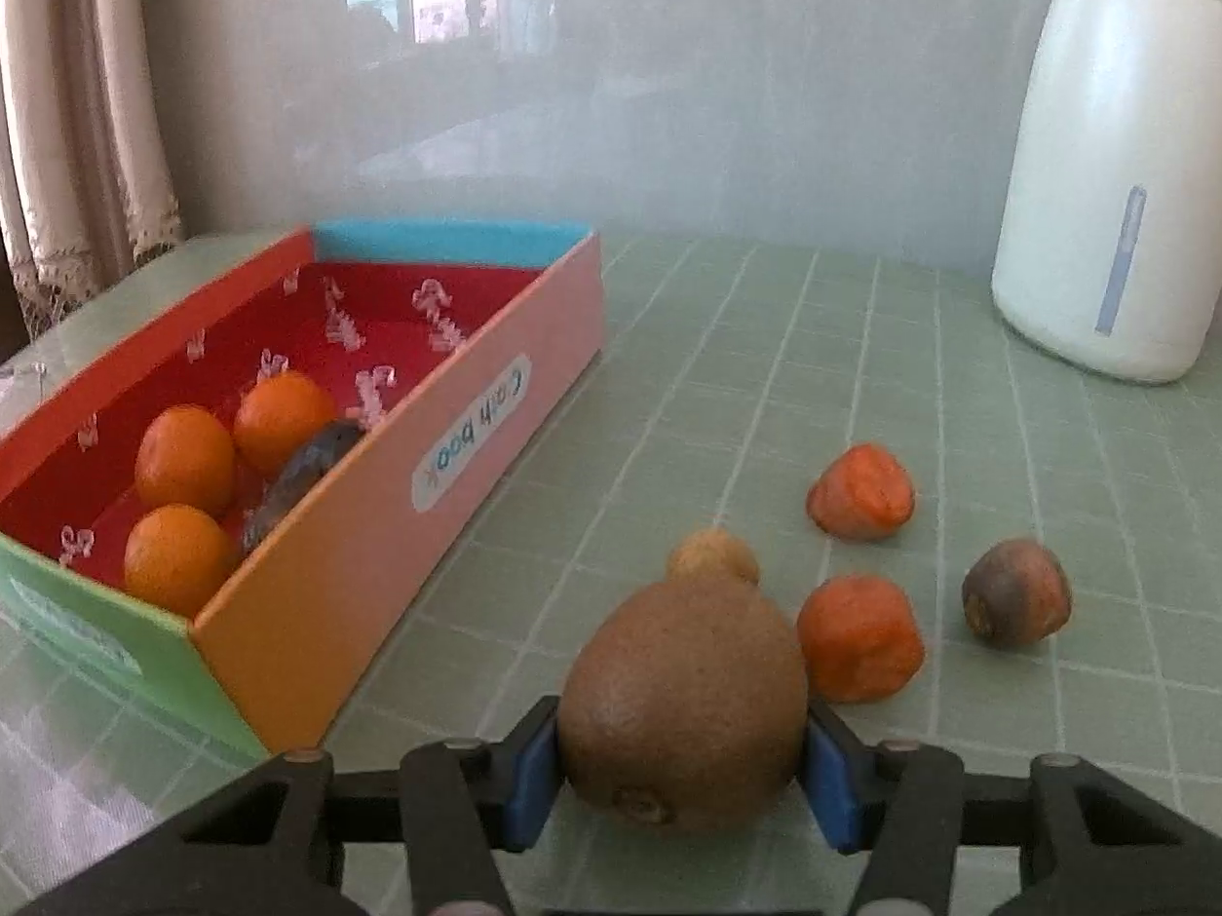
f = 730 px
What's the minimum gripper opening that fits around the kiwi seen at (686, 699) (centimeters)?
4.2
I'm trying to figure out if the brown round fruit seen at (1016, 593) or the white jug seen at (1140, 100) is closer to the camera. Which?
brown round fruit
